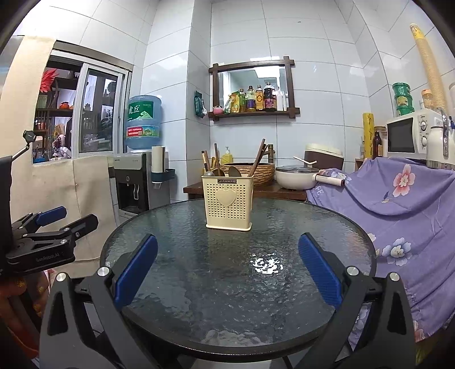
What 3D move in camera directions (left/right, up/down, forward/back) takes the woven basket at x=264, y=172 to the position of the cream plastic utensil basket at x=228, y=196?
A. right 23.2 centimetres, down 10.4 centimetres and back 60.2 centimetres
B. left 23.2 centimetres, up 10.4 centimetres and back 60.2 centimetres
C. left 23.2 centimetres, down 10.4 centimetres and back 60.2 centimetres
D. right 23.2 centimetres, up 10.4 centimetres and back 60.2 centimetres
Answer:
C. left 23.2 centimetres, down 10.4 centimetres and back 60.2 centimetres
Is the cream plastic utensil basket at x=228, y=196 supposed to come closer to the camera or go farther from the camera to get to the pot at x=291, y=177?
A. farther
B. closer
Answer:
A. farther
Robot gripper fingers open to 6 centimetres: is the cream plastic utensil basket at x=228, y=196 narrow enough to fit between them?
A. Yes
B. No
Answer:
B. No
